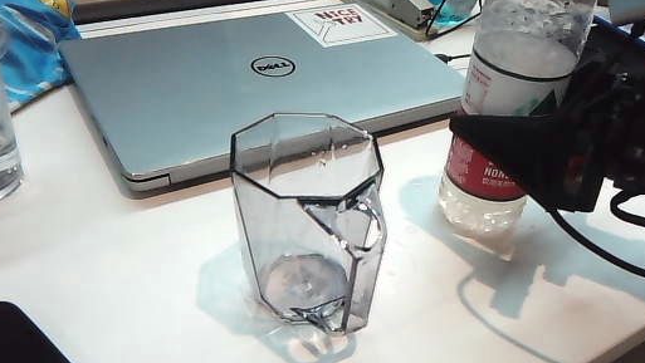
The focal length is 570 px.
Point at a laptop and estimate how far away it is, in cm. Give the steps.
Pixel: (167, 93)
Edges: (93, 117), (452, 69)
Span in the image = √((452 − 93)² + (117 − 69)²) = 362 px
Real span ≈ 32.2 cm
Depth = focal length × real span ÷ span in the image = 570 × 32.2 ÷ 362 = 50.7 cm
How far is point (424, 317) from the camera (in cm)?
35.4
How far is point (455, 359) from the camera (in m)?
0.332
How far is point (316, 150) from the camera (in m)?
0.328
